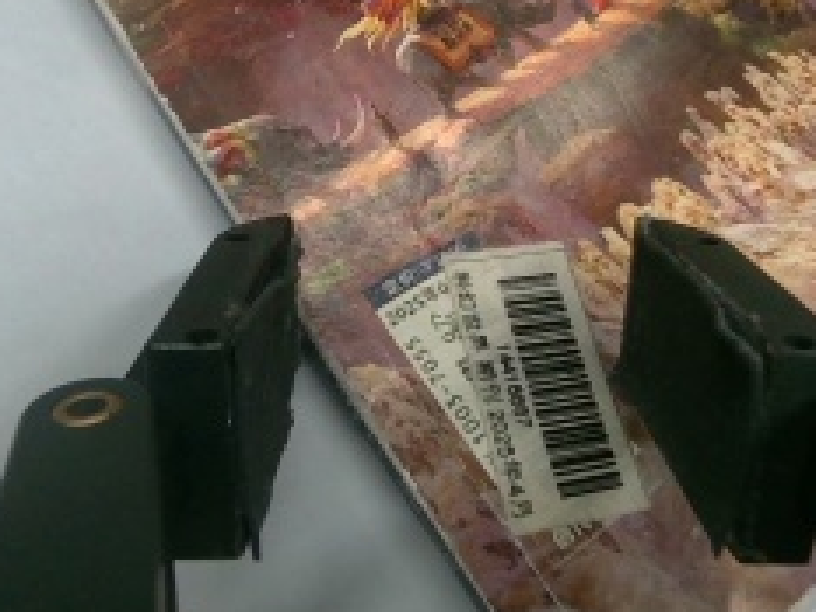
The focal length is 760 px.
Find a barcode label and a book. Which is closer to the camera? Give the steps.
Barcode label: pixel (562, 452), depth ≈ 9.0 cm
Book: pixel (499, 33), depth ≈ 12.7 cm
Depths: 9.0 < 12.7
Answer: barcode label
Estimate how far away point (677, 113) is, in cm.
12.0
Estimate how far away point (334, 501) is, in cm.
10.1
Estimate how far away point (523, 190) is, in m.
0.107
